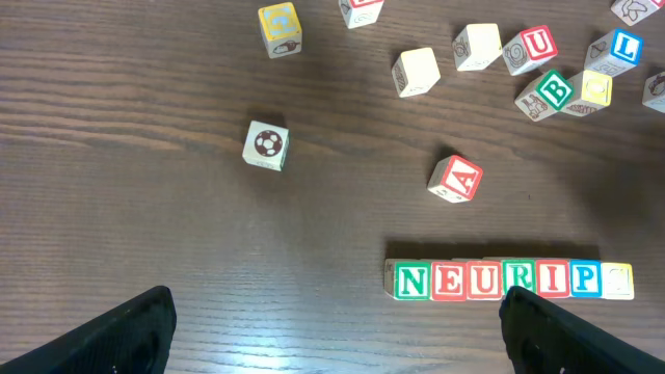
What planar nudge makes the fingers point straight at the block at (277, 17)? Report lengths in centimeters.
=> Left: 4.7 cm, up: 7.7 cm.
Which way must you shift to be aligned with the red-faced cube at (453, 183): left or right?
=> Right.
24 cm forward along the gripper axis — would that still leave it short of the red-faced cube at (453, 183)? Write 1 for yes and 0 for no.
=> 0
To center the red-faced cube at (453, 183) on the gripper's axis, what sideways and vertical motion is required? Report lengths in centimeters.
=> Right: 9.8 cm, down: 4.7 cm.
